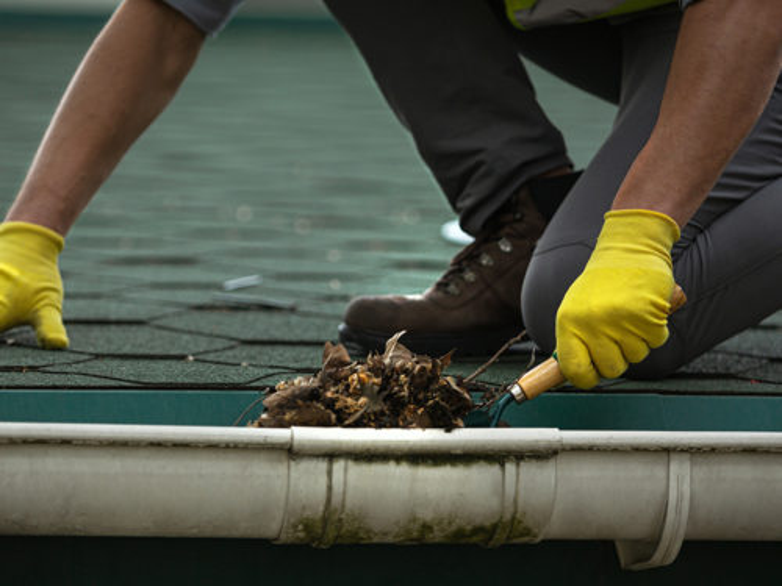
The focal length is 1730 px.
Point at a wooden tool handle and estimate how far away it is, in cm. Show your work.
Pixel: (554, 371)
Endpoints: (513, 394), (684, 294)
Span in pixels = √((684 - 513)² + (394 - 294)²) = 198 px
Physical span ≈ 18.6 cm
Depth = focal length · physical span / span in pixels = 1730 · 18.6 / 198 = 162.5 cm
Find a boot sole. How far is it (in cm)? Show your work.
Pixel: (429, 341)
Endpoints: (340, 339), (515, 335)
Span in pixels = √((515 - 340)² + (339 - 335)²) = 175 px
Physical span ≈ 21.2 cm
Depth = focal length · physical span / span in pixels = 1730 · 21.2 / 175 = 209.6 cm
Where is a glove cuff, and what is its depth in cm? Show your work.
Pixel: (642, 227)
Endpoints: (606, 221), (681, 233)
Span in pixels = √((681 - 606)² + (233 - 221)²) = 76 px
Physical span ≈ 7.5 cm
Depth = focal length · physical span / span in pixels = 1730 · 7.5 / 76 = 170.7 cm
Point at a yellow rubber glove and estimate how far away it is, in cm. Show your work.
Pixel: (618, 299)
Endpoints: (581, 386), (654, 211)
Span in pixels = √((654 - 581)² + (386 - 211)²) = 190 px
Physical span ≈ 18.4 cm
Depth = focal length · physical span / span in pixels = 1730 · 18.4 / 190 = 167.5 cm
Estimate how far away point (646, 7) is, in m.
2.03
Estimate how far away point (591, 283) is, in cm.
168.9
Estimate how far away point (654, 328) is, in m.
1.68
